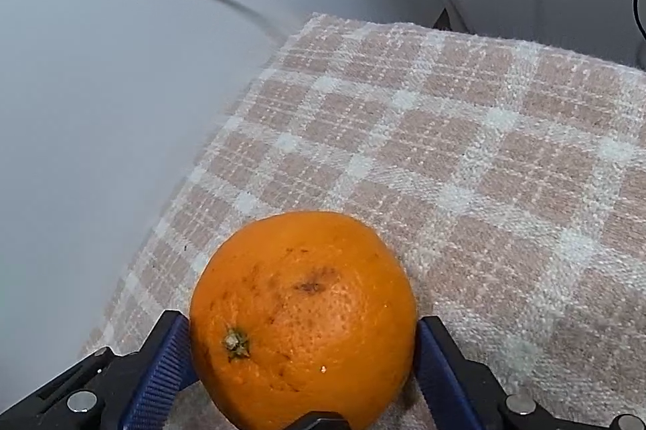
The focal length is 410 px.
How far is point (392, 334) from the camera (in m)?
0.10
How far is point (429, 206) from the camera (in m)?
0.14
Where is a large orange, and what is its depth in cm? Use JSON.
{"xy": [302, 307], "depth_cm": 9.4}
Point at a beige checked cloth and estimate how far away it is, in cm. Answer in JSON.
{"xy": [612, 235], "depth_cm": 9.8}
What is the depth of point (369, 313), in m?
0.10
